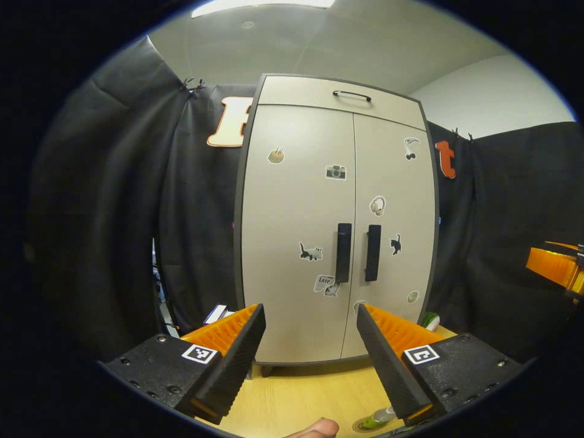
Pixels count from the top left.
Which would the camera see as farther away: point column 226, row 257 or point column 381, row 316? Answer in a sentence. In this photo, of point column 226, row 257 and point column 381, row 316, the more distant one is point column 226, row 257.
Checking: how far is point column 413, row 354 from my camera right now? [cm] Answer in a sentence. Point column 413, row 354 sits 5.5 cm from the camera.
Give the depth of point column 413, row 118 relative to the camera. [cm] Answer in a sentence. In this image, the depth of point column 413, row 118 is roughly 42.6 cm.
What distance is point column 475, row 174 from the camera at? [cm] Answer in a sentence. The range from the camera to point column 475, row 174 is 80.1 cm.
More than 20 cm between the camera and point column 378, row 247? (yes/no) yes
